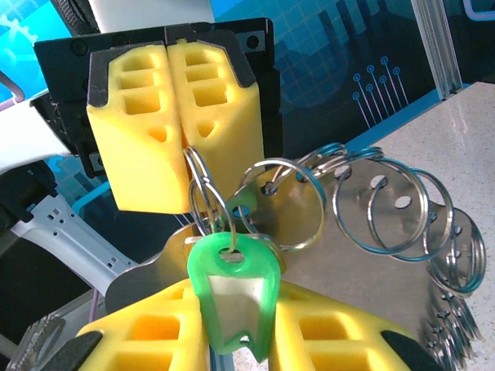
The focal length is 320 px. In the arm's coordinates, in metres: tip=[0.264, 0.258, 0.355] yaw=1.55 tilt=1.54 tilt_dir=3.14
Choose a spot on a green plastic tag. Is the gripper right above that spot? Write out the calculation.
Green plastic tag: pixel (236, 289)
Where the gripper would land: (239, 296)
Gap right in the picture ≈ 0.008 m
Gap up in the picture ≈ -0.014 m (measured in the arm's xy plane; from this camera angle, the point appears above the landing spot)
Picture right, in the arm's axes = (cos(yaw), sin(yaw)) = (cos(1.55), sin(1.55)) = (0.021, 1.000)
Picture up, in the arm's axes = (-sin(yaw), cos(yaw)) = (-1.000, 0.021)
Move = gap right × picture right + gap up × picture up = 0.008 × (0.021, 1.000) + (-0.014) × (-1.000, 0.021) = (0.014, 0.008) m
New position = tip + move = (0.264, 0.258) + (0.014, 0.008) = (0.278, 0.266) m
Distance to move = √(0.014² + 0.008²) = 0.016 m
Lined up (within 0.02 m)? 0.016 < 0.02, so yes
